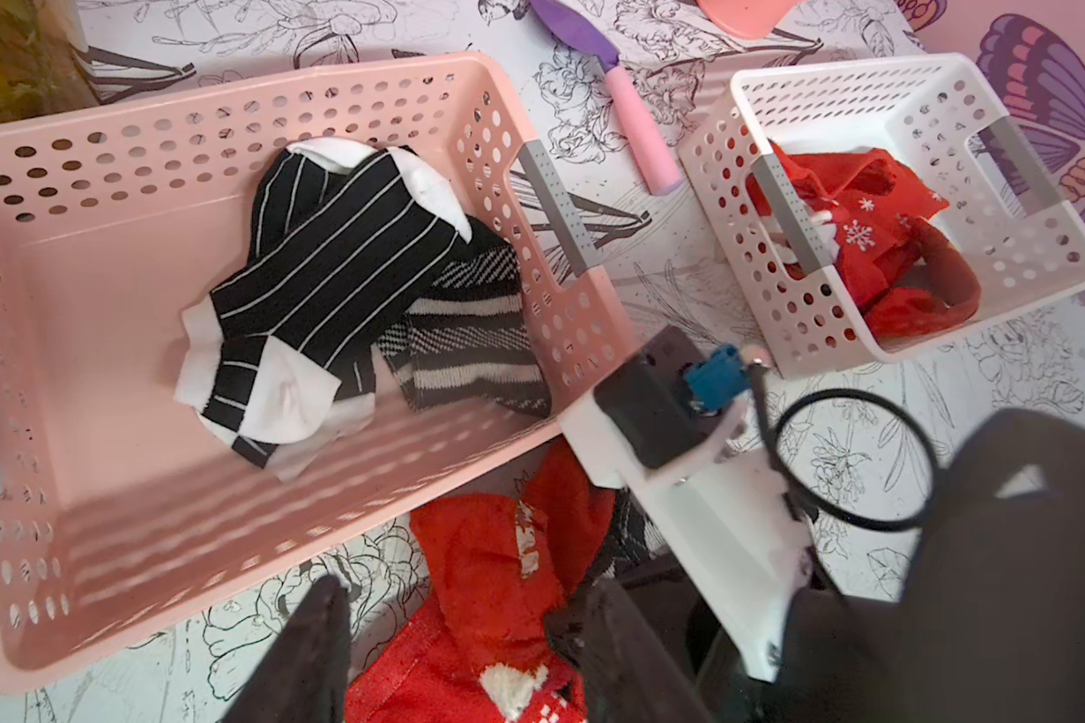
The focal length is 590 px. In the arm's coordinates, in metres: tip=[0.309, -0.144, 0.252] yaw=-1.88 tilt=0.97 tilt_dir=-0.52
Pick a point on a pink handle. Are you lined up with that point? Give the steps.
Pink handle: at (660, 172)
Going straight down, the gripper lands at: (333, 603)
Gap right in the image ≈ 0.217 m
Gap up in the image ≈ 0.273 m
Image right, in the arm's axes = (cos(yaw), sin(yaw)) = (cos(-1.88), sin(-1.88)) = (-0.304, -0.953)
Image up, in the arm's axes = (-sin(yaw), cos(yaw)) = (0.953, -0.304)
Move = gap right × image right + gap up × image up = 0.217 × (-0.304, -0.953) + 0.273 × (0.953, -0.304) = (0.194, -0.290) m
New position = tip + move = (0.309, -0.144) + (0.194, -0.290) = (0.503, -0.434) m
Length of the move = √(0.194² + (-0.290)²) = 0.349 m
Lined up (within 0.02 m)? 0.349 ≥ 0.02, so no
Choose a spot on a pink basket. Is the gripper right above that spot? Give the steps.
Pink basket: at (72, 224)
Going straight down, the gripper lands at: (333, 603)
Gap right in the image ≈ -0.159 m
Gap up in the image ≈ 0.175 m
Image right, in the arm's axes = (cos(yaw), sin(yaw)) = (cos(-1.88), sin(-1.88)) = (-0.304, -0.953)
Image up, in the arm's axes = (-sin(yaw), cos(yaw)) = (0.953, -0.304)
Move = gap right × image right + gap up × image up = -0.159 × (-0.304, -0.953) + 0.175 × (0.953, -0.304) = (0.215, 0.098) m
New position = tip + move = (0.309, -0.144) + (0.215, 0.098) = (0.524, -0.046) m
Length of the move = √(0.215² + 0.098²) = 0.236 m
Lined up (within 0.02 m)? 0.236 ≥ 0.02, so no
